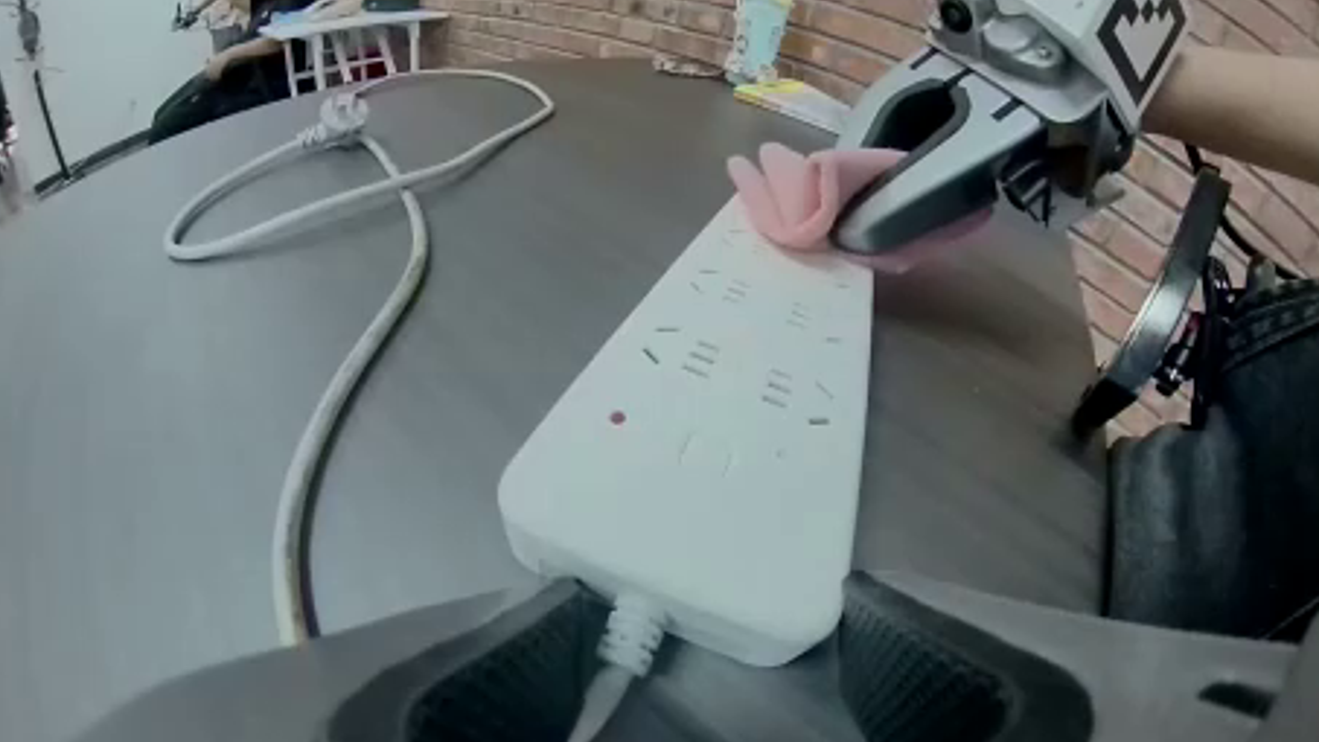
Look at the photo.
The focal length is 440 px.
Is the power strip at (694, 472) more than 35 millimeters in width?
yes

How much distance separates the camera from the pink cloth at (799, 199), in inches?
around 8 inches

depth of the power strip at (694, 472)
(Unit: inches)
around 4 inches

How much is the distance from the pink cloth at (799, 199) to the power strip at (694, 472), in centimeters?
around 14 centimeters

